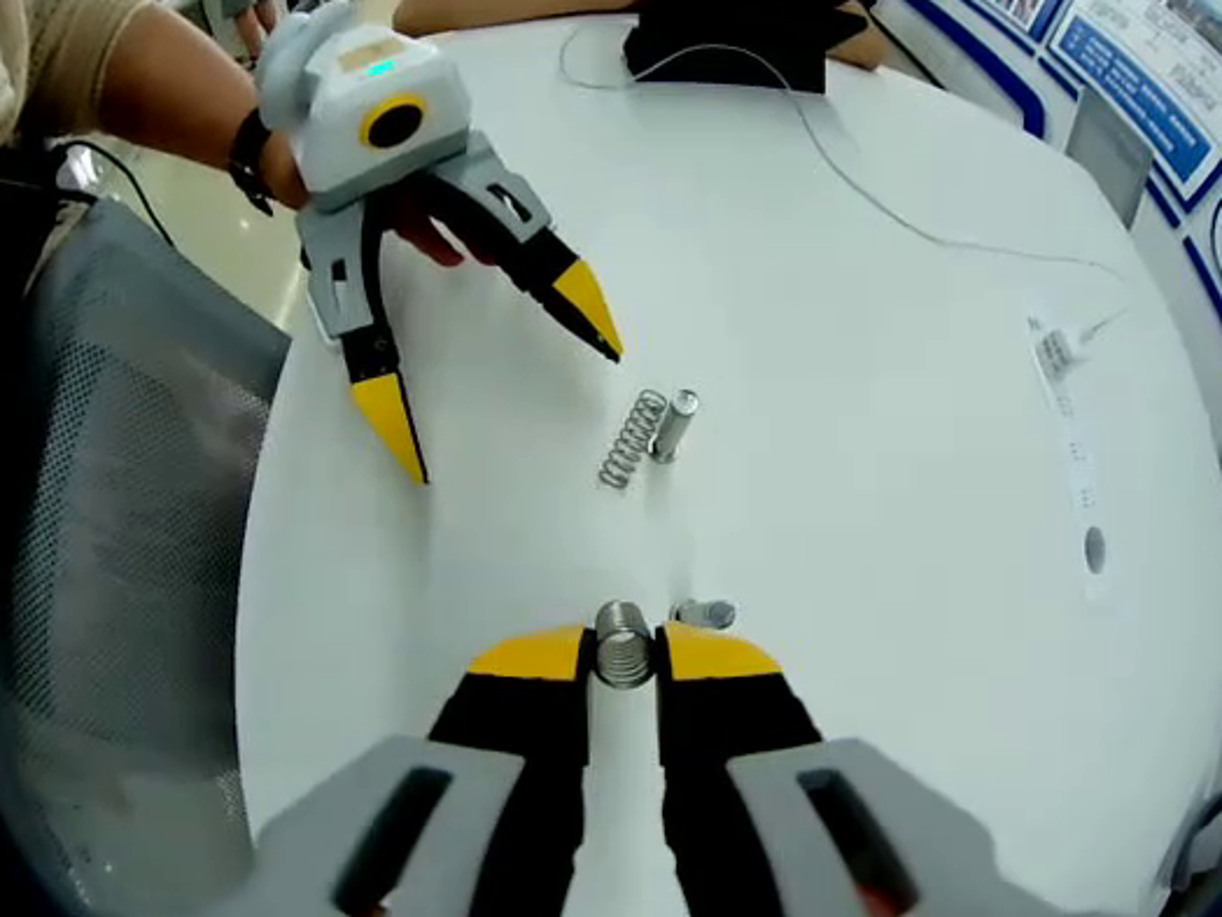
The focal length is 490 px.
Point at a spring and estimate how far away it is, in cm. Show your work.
Location: (640, 425)
Opposite edges: (610, 484), (657, 396)
Size in pixels = sqrt((657 - 610)^2 + (484 - 396)^2) = 100 px
Physical size: about 5.4 cm
Depth = focal length * physical size / size in pixels = 490 * 5.4 / 100 = 26.5 cm
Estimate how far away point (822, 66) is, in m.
0.436
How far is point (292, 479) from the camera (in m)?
0.222
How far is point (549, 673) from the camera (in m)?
0.078
